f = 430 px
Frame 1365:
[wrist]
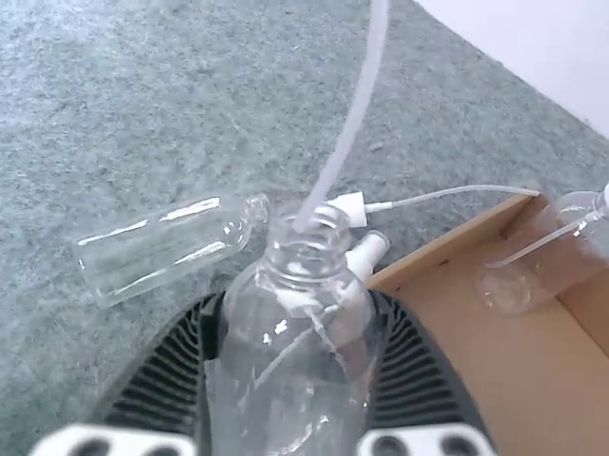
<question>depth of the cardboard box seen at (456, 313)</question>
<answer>11 inches</answer>
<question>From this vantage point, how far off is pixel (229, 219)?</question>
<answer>11 inches</answer>
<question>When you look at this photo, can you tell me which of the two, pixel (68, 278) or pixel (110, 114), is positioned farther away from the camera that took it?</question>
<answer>pixel (110, 114)</answer>
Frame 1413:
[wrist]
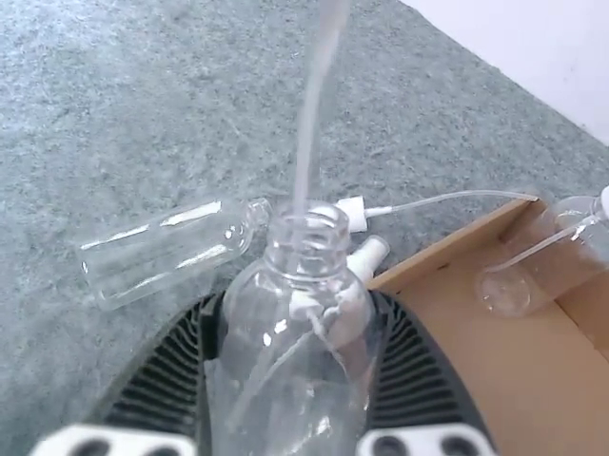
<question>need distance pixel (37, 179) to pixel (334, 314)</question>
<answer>10 inches</answer>
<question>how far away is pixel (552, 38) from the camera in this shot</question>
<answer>15 inches</answer>
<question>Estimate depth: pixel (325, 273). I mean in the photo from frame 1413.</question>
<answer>4 inches</answer>
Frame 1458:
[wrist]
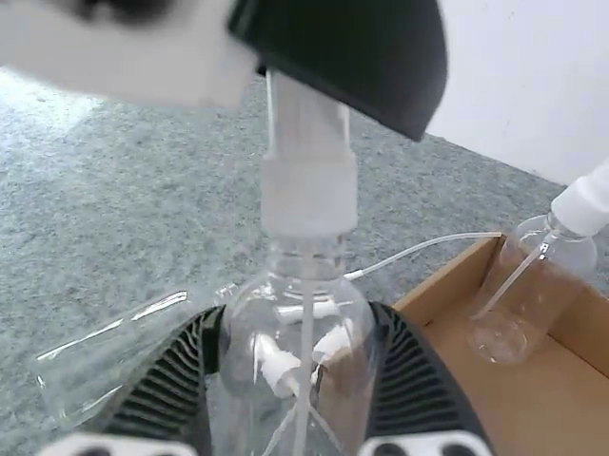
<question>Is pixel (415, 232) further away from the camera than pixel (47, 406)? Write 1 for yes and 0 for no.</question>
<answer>1</answer>
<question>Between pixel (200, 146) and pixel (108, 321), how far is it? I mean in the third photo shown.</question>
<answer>7 inches</answer>
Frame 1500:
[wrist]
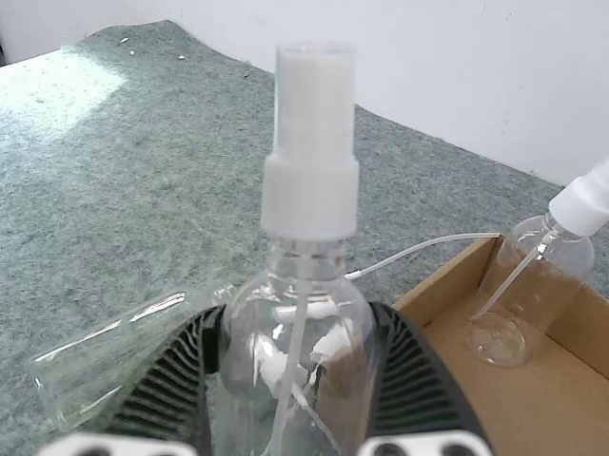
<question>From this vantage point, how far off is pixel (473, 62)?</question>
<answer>18 inches</answer>
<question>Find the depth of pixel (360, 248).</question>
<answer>15 inches</answer>
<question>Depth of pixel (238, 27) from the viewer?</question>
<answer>23 inches</answer>
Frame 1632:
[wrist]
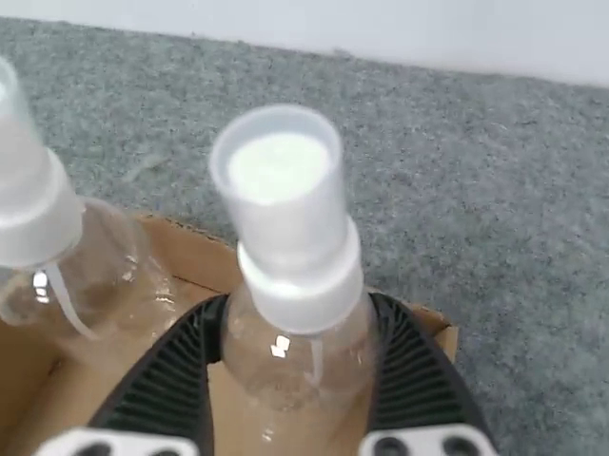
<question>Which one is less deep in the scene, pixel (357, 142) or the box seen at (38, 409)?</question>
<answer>the box seen at (38, 409)</answer>
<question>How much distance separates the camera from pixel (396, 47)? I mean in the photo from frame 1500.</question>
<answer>19 inches</answer>
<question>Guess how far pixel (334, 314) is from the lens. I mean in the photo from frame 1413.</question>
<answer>4 inches</answer>
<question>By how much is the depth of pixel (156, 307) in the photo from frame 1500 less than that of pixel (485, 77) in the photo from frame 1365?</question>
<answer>5 inches</answer>
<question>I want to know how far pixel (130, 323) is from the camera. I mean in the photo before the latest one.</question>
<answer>10 inches</answer>
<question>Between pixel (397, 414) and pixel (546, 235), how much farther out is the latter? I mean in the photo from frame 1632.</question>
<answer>8 inches</answer>
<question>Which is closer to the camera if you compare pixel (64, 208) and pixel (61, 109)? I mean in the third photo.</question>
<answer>pixel (64, 208)</answer>
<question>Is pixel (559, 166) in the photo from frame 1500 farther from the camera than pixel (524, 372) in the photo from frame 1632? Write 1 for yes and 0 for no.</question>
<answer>1</answer>
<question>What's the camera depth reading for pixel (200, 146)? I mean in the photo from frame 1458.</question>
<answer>15 inches</answer>
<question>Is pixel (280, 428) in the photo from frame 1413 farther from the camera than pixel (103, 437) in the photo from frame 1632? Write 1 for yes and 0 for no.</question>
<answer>1</answer>
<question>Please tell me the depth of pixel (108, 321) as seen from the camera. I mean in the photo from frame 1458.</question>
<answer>10 inches</answer>
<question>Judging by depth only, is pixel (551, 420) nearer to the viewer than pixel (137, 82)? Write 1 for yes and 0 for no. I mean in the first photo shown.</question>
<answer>1</answer>
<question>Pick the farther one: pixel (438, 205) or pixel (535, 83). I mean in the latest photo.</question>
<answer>pixel (535, 83)</answer>
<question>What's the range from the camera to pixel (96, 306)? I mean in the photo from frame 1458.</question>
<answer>11 inches</answer>
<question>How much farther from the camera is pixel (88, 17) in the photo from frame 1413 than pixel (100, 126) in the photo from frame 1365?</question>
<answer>2 inches</answer>
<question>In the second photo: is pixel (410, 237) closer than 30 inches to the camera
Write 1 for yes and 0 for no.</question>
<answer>1</answer>
